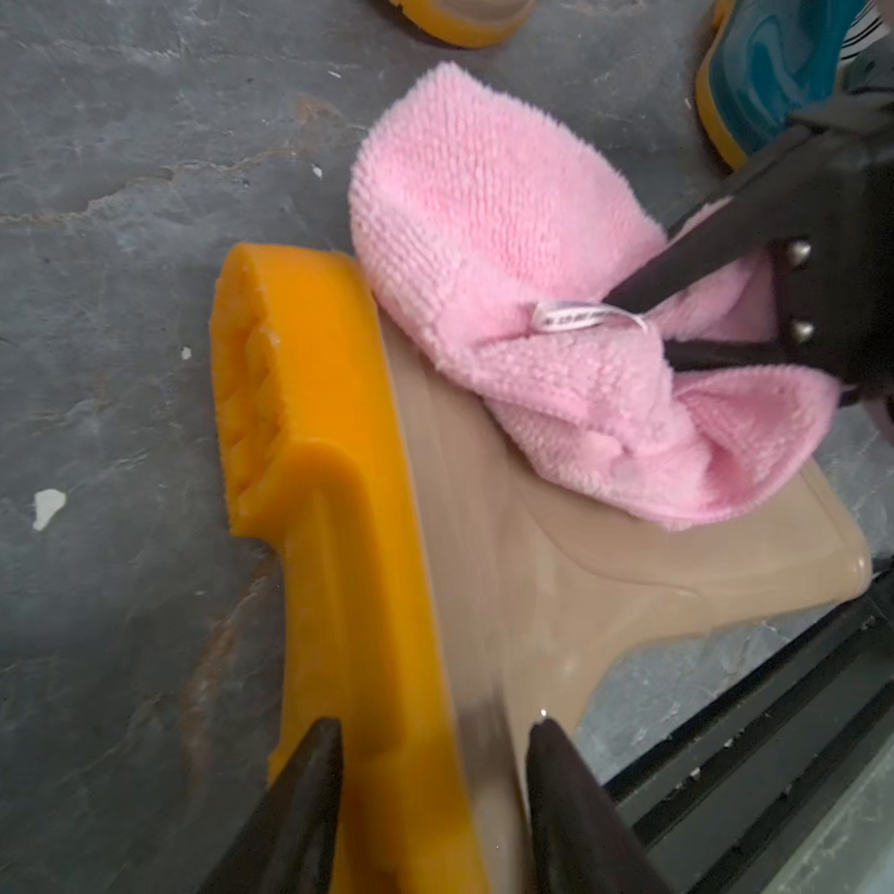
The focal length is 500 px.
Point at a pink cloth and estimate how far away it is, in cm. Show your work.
Location: (498, 218)
Edges: (352, 172), (803, 462)
Size in the image = √((803 - 352)² + (462 - 172)²) = 536 px
True size ≈ 15.1 cm
Distance from the camera = focal length · true size / size in the image = 500 · 15.1 / 536 = 14.1 cm
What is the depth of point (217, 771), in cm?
13.5
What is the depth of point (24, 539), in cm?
13.0
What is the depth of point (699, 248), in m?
0.138
